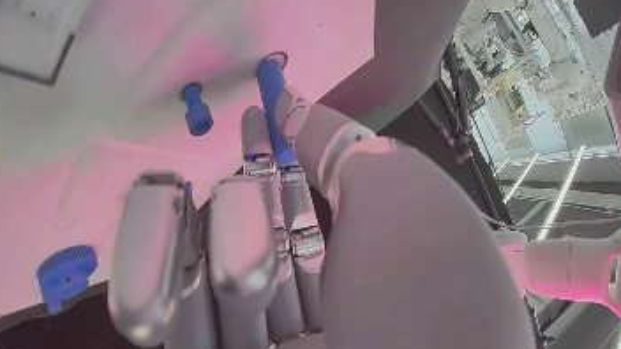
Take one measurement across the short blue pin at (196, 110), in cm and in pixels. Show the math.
Real span: about 2.4 cm
Edges: (190, 83), (202, 134)
Span in the image = sqrt((202 - 190)^2 + (134 - 83)^2) = 52 px
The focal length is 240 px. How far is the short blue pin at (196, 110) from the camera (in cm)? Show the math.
Distance = focal length * real span / span in the image = 240 * 2.4 / 52 = 11.1 cm
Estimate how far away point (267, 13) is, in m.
0.11
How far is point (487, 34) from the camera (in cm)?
254.4
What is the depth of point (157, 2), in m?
0.06
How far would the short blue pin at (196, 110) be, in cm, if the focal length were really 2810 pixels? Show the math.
Distance = focal length * real span / span in the image = 2810 * 2.4 / 52 = 129.7 cm
